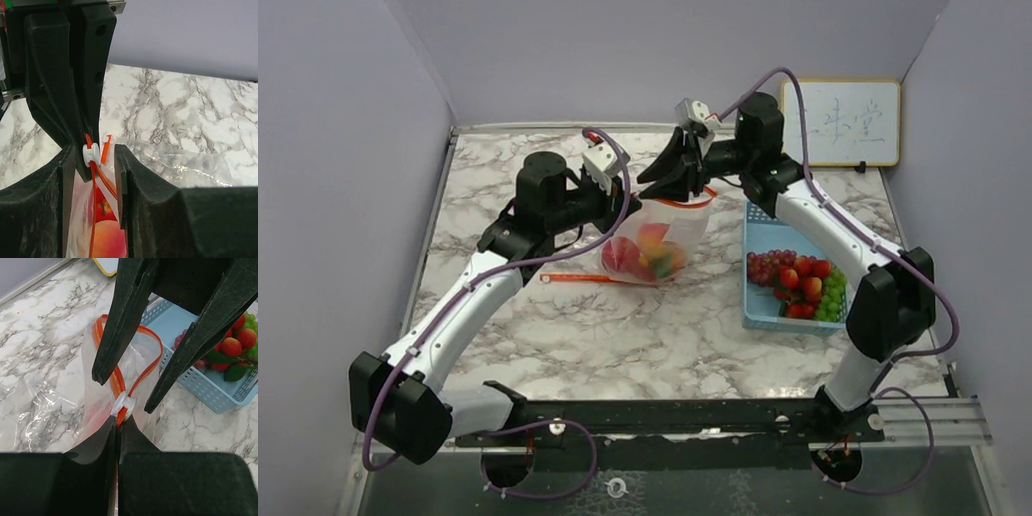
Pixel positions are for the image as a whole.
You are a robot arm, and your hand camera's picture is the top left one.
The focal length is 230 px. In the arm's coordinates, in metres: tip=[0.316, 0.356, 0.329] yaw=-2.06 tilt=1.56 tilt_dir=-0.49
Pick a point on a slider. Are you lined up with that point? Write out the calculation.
Slider: pixel (91, 152)
Spot straight below the gripper: (94, 155)
Gap right in the image: about -0.002 m
Gap up in the image: about 0.001 m
Image right, in the arm's axes = (cos(yaw), sin(yaw)) = (cos(-2.06), sin(-2.06)) = (-0.470, -0.883)
Image up, in the arm's axes = (-sin(yaw), cos(yaw)) = (0.883, -0.470)
Move = gap right * image right + gap up * image up = -0.002 * (-0.470, -0.883) + 0.001 * (0.883, -0.470) = (0.002, 0.001) m
Target = tip + move = (0.316, 0.356) + (0.002, 0.001) = (0.318, 0.357) m
Distance to move = sqrt(0.002^2 + 0.001^2) = 0.002 m
Lined up (within 0.02 m)? 0.002 < 0.02, so yes
